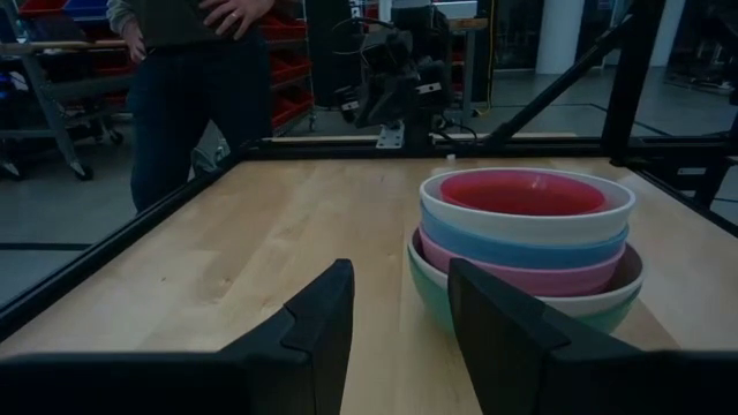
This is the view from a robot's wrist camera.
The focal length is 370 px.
Lining my fingers up with the red bowl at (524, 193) takes a sideways move of five inches right.
The gripper's remaining advance to be level with the red bowl is nine inches.
